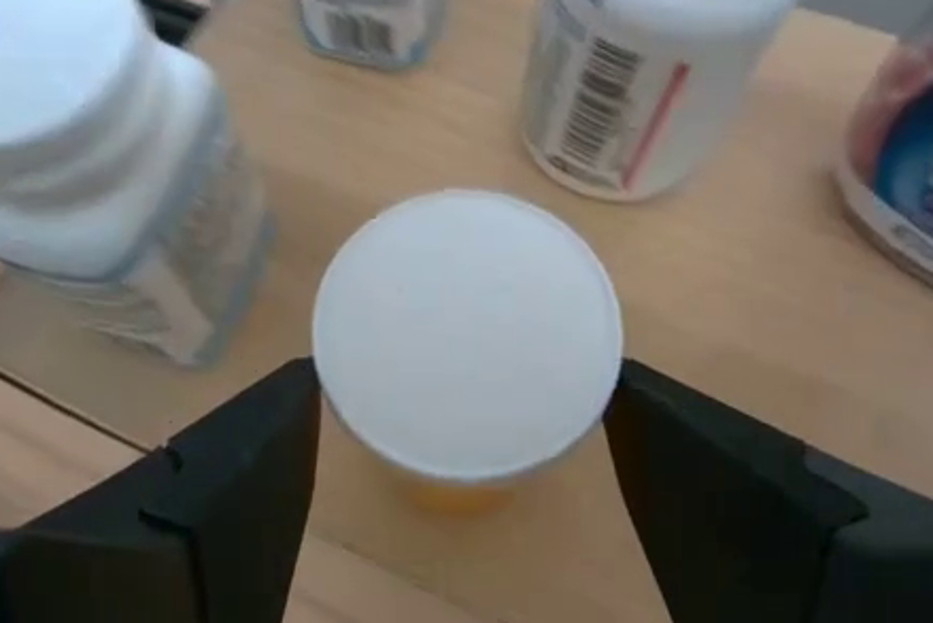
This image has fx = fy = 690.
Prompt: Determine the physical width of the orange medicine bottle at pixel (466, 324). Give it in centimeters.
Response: 4.4

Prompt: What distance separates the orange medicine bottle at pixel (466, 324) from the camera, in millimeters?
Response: 97

